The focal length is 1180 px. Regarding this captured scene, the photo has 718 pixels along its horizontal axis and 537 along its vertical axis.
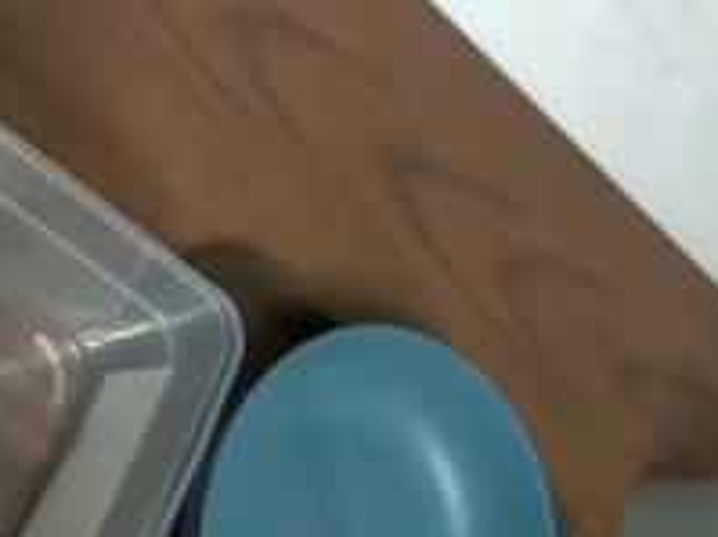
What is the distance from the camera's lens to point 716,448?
29.99 inches

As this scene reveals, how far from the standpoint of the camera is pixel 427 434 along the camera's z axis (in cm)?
57.7

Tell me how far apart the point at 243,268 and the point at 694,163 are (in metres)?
0.299

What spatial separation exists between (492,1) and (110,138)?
9.80 inches

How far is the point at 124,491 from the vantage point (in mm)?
411

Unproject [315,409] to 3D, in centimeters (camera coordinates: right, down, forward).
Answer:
(-2.2, 6.6, 55.1)

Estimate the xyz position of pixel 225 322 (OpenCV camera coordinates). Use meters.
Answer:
(-0.049, 0.019, 0.418)

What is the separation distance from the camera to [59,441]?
1.528 ft

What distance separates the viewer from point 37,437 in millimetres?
464

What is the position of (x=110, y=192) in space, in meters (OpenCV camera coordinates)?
(-0.112, -0.034, 0.515)

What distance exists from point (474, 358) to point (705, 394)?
0.199 m

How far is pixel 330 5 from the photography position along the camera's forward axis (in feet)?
2.058

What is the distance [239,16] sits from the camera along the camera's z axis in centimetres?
58.5

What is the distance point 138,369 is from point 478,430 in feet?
0.621

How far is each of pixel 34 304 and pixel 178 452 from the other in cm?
10.2

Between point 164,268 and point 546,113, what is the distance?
36.8cm

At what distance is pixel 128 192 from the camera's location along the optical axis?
0.521 meters

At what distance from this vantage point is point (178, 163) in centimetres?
54.2
